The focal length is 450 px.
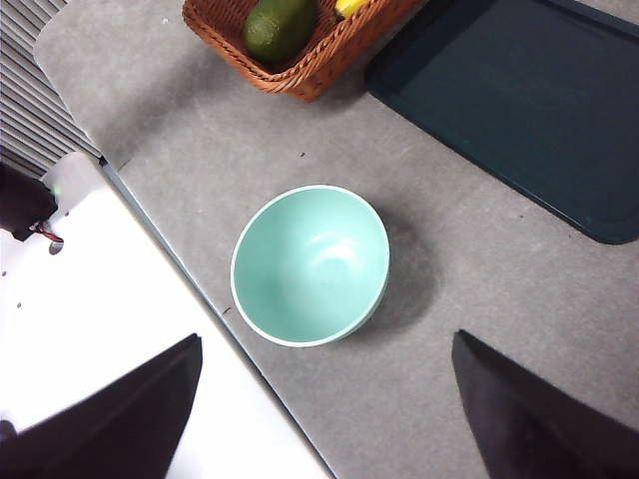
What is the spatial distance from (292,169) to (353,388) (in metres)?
0.20

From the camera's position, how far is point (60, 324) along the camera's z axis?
0.44 m

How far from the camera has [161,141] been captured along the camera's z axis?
1.609 ft

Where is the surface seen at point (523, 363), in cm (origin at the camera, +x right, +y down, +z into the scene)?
(13.0, 8.4, 30.0)

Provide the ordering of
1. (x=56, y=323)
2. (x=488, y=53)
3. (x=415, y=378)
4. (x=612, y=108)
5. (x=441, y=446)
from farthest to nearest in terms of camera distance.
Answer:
1. (x=56, y=323)
2. (x=488, y=53)
3. (x=612, y=108)
4. (x=415, y=378)
5. (x=441, y=446)

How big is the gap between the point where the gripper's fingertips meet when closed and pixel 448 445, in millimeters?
219

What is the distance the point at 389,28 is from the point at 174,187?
10.48 inches

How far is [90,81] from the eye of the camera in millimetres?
571

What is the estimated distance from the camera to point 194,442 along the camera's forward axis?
351mm

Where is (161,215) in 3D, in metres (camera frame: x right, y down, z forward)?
(-0.166, -0.023, 0.451)

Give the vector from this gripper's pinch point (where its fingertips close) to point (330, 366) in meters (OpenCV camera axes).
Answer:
(0.002, 0.068, 0.219)

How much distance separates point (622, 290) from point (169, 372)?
0.991ft

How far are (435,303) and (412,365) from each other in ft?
0.16

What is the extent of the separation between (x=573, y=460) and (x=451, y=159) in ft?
1.06

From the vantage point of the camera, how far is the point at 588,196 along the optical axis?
0.32 metres

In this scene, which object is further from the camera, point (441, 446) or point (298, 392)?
point (298, 392)

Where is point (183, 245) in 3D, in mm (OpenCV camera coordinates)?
(-137, 7, 428)

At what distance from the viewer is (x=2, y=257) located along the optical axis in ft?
1.64

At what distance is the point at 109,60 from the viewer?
57.4cm

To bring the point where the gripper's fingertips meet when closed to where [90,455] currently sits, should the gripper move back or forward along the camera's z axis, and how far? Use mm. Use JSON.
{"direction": "back", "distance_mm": 49}

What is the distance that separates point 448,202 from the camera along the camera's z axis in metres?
0.36

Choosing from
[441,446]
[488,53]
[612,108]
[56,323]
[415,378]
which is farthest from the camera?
[56,323]

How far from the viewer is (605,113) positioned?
34.1 centimetres

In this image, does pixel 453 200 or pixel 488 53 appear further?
pixel 488 53

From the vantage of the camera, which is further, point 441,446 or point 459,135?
point 459,135

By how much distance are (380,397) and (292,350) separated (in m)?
0.08

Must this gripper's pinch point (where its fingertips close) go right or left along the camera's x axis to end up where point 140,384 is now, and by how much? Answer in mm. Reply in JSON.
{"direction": "left", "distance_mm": 39}
